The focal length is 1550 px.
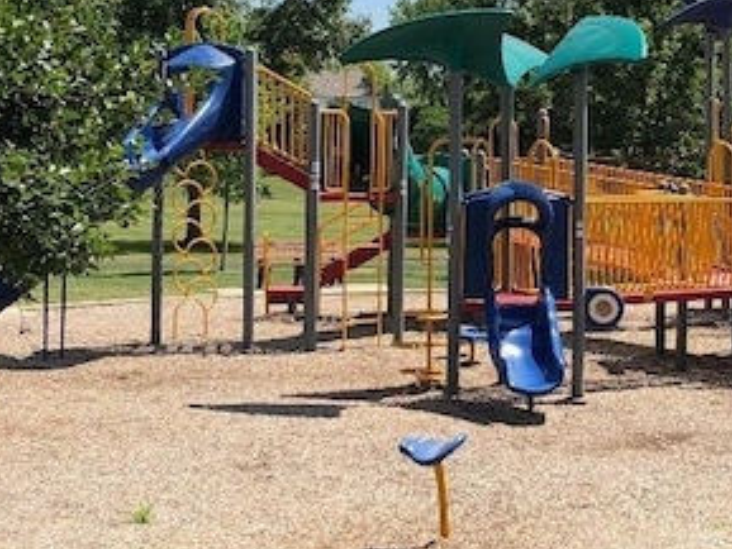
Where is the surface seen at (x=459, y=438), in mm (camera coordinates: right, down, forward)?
(583, 1015, 9665)

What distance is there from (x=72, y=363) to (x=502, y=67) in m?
5.82

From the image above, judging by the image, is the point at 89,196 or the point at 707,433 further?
the point at 707,433

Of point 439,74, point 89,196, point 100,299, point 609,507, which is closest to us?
point 89,196

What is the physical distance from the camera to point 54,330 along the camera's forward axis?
67.3 ft

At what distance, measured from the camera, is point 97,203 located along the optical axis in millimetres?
8087

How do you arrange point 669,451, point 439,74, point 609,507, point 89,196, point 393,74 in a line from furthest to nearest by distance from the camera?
point 393,74 > point 439,74 > point 669,451 > point 609,507 > point 89,196

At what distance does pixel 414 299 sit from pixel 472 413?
10342mm

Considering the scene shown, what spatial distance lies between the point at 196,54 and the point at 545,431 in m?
7.80

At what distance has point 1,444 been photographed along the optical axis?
1263cm

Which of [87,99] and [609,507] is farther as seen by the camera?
[609,507]

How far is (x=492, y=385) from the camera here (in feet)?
50.6

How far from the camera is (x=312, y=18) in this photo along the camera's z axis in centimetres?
3902

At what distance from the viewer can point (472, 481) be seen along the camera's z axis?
1099cm

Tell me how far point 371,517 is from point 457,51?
21.7 ft

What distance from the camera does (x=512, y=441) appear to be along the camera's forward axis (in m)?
12.6

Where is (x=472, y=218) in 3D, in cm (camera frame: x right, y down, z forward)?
(104, -54, 1519)

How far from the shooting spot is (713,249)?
17048 mm

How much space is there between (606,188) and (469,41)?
769 cm

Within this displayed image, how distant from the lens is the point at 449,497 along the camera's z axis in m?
10.5

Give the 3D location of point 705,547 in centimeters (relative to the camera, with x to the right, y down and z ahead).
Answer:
(197, 159, 896)

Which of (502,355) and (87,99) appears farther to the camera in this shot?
(502,355)

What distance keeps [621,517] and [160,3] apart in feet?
96.2
